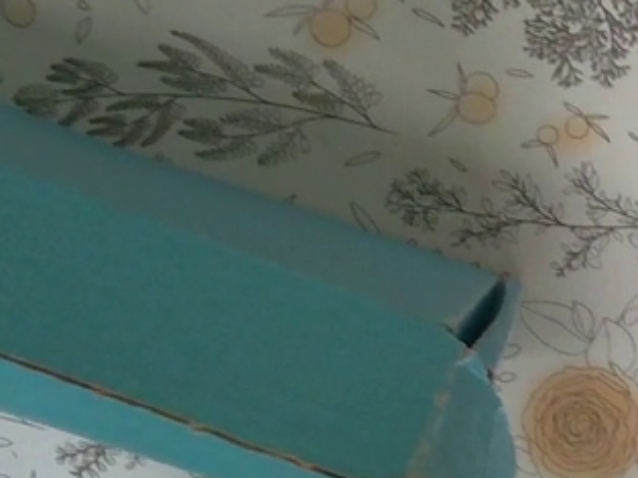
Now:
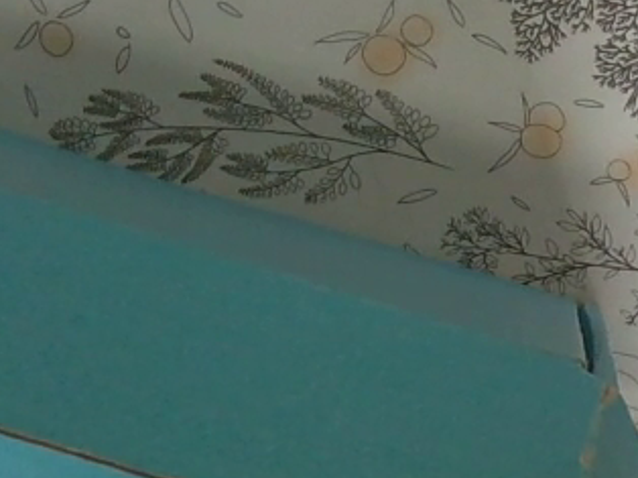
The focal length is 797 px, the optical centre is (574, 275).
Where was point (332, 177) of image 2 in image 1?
[283, 141]
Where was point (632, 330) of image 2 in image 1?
[561, 281]
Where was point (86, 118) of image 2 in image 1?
[48, 85]
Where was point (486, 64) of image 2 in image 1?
[425, 36]
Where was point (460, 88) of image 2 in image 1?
[401, 59]
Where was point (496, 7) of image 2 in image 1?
out of view
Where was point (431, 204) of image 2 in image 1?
[376, 166]
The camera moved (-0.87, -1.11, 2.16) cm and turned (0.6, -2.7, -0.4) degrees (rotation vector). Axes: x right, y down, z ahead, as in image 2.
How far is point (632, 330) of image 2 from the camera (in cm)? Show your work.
Same point in image 1: (561, 281)
Lens distortion: small
Corrected for the turn = (561, 281) rotated by (-0.6, 2.7, 0.4) degrees = (598, 289)
Disparity in y = 289 − 330 = -41 px
Pixels from centre = 289 − 275 = 14 px
Depth = (focal length × move down − pixels from centre × move ahead) / disparity = (797 × (-1.11) − 14 × 2.16) / (-41) = (-884.67 − 30.24) / (-41) = -914.91 / (-41) = 22.3 cm
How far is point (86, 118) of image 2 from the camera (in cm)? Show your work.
Same point in image 1: (48, 85)
Lens distortion: too large to triangulate
Depth by eye ≈ 21.6 cm
